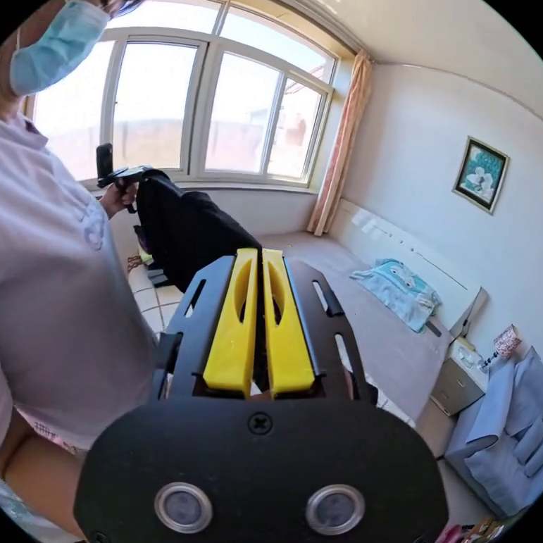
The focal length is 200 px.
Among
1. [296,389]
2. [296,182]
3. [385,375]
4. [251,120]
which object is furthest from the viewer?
[296,182]

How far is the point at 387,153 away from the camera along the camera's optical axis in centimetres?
157.2

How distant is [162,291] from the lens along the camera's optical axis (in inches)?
39.72

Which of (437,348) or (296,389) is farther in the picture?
(437,348)

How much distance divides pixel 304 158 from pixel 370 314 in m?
1.73

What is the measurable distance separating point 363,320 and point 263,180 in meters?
1.47

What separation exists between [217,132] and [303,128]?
950 millimetres

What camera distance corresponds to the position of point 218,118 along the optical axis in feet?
4.11

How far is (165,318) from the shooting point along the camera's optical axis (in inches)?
34.56

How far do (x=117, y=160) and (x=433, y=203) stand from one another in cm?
258.5

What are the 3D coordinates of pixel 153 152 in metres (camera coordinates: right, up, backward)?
(-0.861, 0.883, -1.147)

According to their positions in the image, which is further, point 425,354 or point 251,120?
point 251,120

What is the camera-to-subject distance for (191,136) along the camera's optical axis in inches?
46.99

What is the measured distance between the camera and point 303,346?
0.07 m

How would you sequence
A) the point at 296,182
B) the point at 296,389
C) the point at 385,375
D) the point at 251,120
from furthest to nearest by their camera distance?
1. the point at 296,182
2. the point at 251,120
3. the point at 385,375
4. the point at 296,389

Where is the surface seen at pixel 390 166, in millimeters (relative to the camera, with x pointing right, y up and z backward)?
(1173, 1032, -1595)

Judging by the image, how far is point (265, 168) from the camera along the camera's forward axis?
1.73 m

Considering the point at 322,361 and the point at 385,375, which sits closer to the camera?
the point at 322,361

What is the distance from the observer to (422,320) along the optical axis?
4.133 ft

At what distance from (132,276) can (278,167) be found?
1655 millimetres

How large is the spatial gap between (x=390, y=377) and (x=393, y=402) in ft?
0.49

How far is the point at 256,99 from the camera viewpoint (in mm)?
1302

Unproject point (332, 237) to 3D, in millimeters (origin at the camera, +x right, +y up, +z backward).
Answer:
(710, 394, -2241)
